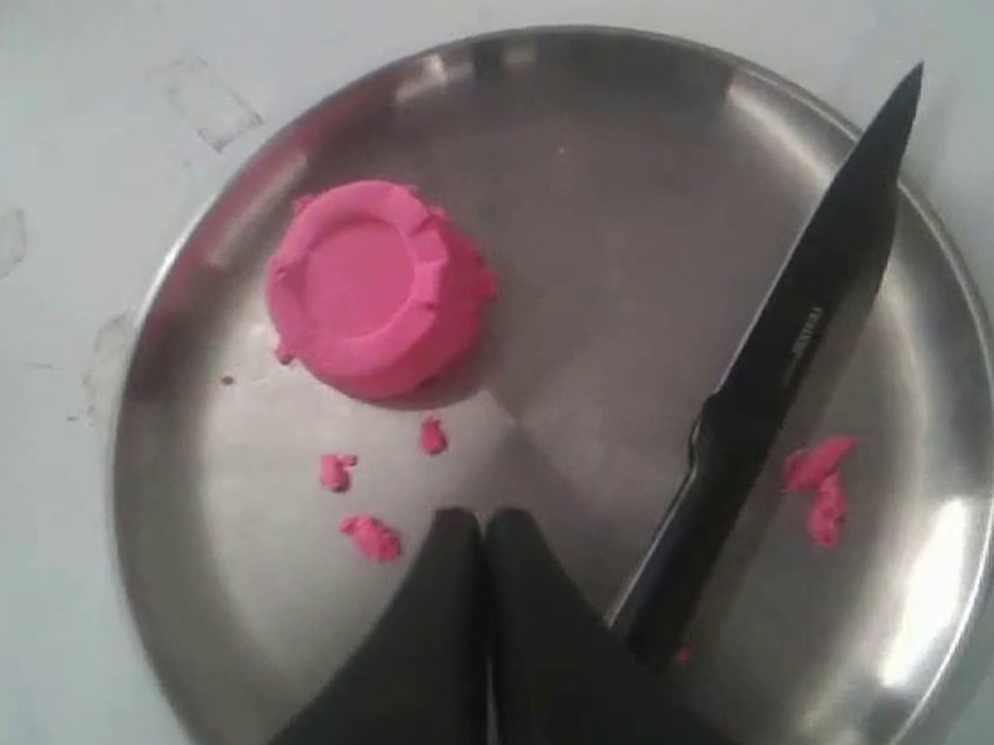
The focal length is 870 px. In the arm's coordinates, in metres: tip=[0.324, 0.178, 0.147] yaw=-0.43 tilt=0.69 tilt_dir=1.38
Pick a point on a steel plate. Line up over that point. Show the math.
Steel plate: pixel (607, 198)
Going straight down, the gripper lands at: (544, 646)
Offset right in the image ≈ 0.023 m
Offset up in the image ≈ 0.139 m
Image right, in the arm's axes = (cos(yaw), sin(yaw)) = (cos(-0.43), sin(-0.43)) = (0.909, -0.417)
Image up, in the arm's axes = (-sin(yaw), cos(yaw)) = (0.417, 0.909)
Move = offset right × image right + offset up × image up = 0.023 × (0.909, -0.417) + 0.139 × (0.417, 0.909) = (0.079, 0.117) m
Target = tip + move = (0.324, 0.178) + (0.079, 0.117) = (0.403, 0.295) m
Distance to move = √(0.079² + 0.117²) = 0.141 m
Lined up already (within 0.02 m)? 0.141 ≥ 0.02, so no
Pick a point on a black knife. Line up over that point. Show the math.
Black knife: pixel (793, 347)
Going straight down, the gripper lands at: (544, 646)
Offset right in the image ≈ 0.075 m
Offset up in the image ≈ 0.084 m
Image right, in the arm's axes = (cos(yaw), sin(yaw)) = (cos(-0.43), sin(-0.43)) = (0.909, -0.417)
Image up, in the arm's axes = (-sin(yaw), cos(yaw)) = (0.417, 0.909)
Move = offset right × image right + offset up × image up = 0.075 × (0.909, -0.417) + 0.084 × (0.417, 0.909) = (0.103, 0.045) m
Target = tip + move = (0.324, 0.178) + (0.103, 0.045) = (0.427, 0.223) m
Distance to move = √(0.103² + 0.045²) = 0.112 m
Lined up already (within 0.02 m)? 0.112 ≥ 0.02, so no
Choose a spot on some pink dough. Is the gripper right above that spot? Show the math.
Pink dough: pixel (372, 287)
Going straight down, the gripper lands at: (544, 646)
Offset right in the image ≈ -0.045 m
Offset up in the image ≈ 0.098 m
Image right, in the arm's axes = (cos(yaw), sin(yaw)) = (cos(-0.43), sin(-0.43)) = (0.909, -0.417)
Image up, in the arm's axes = (-sin(yaw), cos(yaw)) = (0.417, 0.909)
Move = offset right × image right + offset up × image up = -0.045 × (0.909, -0.417) + 0.098 × (0.417, 0.909) = (0.000, 0.108) m
Target = tip + move = (0.324, 0.178) + (0.000, 0.108) = (0.324, 0.286) m
Distance to move = √(0.000² + 0.108²) = 0.108 m
Lined up (within 0.02 m)? 0.108 ≥ 0.02, so no
